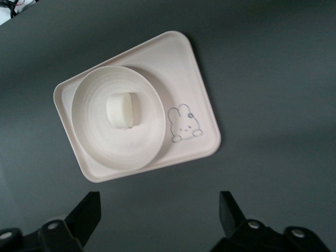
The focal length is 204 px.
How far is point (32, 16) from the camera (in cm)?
40.5
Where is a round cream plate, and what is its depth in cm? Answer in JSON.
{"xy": [89, 131], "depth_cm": 40.8}
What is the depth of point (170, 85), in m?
0.35
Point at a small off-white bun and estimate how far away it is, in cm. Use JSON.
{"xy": [121, 110], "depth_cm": 35.1}
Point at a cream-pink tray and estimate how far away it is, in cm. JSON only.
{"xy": [199, 104], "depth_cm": 34.0}
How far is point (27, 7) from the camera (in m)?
0.41
